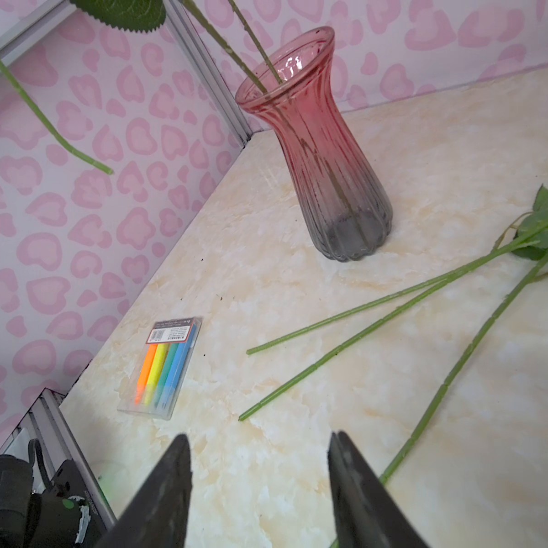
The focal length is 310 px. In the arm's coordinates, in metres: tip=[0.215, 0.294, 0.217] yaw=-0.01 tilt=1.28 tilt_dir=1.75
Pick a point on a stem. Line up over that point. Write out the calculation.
Stem: pixel (271, 65)
Where the gripper would land: (406, 528)
Gap right in the image ≈ 0.024 m (as if seen from straight overhead; perspective puts the point's pixel left of the landing spot)
Gap up in the image ≈ 0.323 m
Image right, in the arm's axes = (cos(yaw), sin(yaw)) = (cos(-0.01), sin(-0.01)) = (1.000, -0.010)
Image up, in the arm's axes = (-sin(yaw), cos(yaw)) = (0.010, 1.000)
Move = gap right × image right + gap up × image up = 0.024 × (1.000, -0.010) + 0.323 × (0.010, 1.000) = (0.027, 0.323) m
Goal = tip + move = (0.215, 0.294) + (0.027, 0.323) = (0.242, 0.617) m
Length of the move = √(0.027² + 0.323²) = 0.324 m
Lined up before moving (within 0.02 m)? 0.324 ≥ 0.02, so no
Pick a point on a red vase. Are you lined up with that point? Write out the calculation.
Red vase: pixel (340, 192)
Where the gripper would land: (406, 528)
Gap right in the image ≈ 0.038 m (as if seen from straight overhead; perspective puts the point's pixel left of the landing spot)
Gap up in the image ≈ 0.256 m
Image right, in the arm's axes = (cos(yaw), sin(yaw)) = (cos(-0.01), sin(-0.01)) = (1.000, -0.010)
Image up, in the arm's axes = (-sin(yaw), cos(yaw)) = (0.010, 1.000)
Move = gap right × image right + gap up × image up = 0.038 × (1.000, -0.010) + 0.256 × (0.010, 1.000) = (0.041, 0.256) m
Goal = tip + move = (0.215, 0.294) + (0.041, 0.256) = (0.256, 0.550) m
Length of the move = √(0.041² + 0.256²) = 0.259 m
Lined up (within 0.02 m)? 0.259 ≥ 0.02, so no
